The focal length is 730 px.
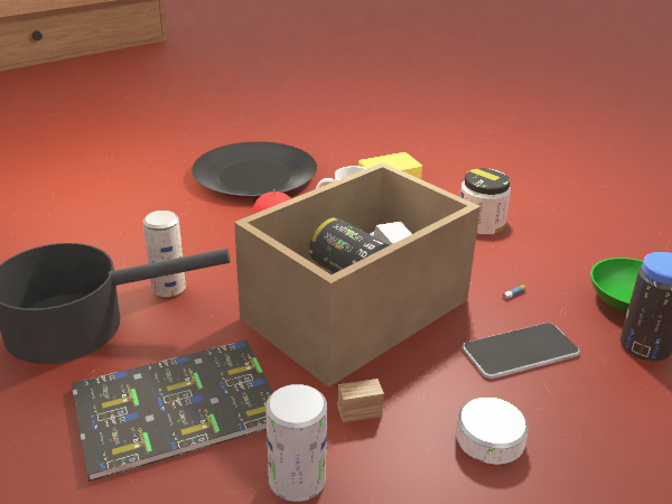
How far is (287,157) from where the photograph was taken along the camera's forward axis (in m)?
1.581

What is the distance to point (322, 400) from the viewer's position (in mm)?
800

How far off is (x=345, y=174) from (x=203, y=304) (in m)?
0.369

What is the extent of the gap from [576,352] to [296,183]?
0.660 meters

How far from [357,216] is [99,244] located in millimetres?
464

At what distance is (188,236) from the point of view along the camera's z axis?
1.317 m

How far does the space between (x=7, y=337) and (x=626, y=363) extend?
2.854 ft

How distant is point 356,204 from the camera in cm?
118.0

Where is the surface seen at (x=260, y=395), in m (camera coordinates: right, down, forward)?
(-0.099, 0.187, 0.962)

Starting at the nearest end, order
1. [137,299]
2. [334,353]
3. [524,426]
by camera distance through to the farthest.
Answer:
[524,426]
[334,353]
[137,299]

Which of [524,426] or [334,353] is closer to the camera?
[524,426]

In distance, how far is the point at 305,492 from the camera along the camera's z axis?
82.5 centimetres

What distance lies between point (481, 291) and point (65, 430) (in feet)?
2.140

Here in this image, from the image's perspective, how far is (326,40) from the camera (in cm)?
237.2

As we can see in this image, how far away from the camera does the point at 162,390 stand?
967mm

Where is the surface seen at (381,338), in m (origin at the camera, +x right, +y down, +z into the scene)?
(0.064, 0.122, 1.038)

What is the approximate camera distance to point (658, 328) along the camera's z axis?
101.8cm

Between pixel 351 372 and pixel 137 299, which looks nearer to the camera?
pixel 351 372

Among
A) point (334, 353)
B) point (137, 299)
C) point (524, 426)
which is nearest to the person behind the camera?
point (524, 426)

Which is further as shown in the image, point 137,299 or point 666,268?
point 137,299

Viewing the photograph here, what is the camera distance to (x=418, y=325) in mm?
1095

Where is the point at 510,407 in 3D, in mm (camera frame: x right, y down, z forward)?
(217, 193, 921)

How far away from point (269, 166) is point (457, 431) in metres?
0.820
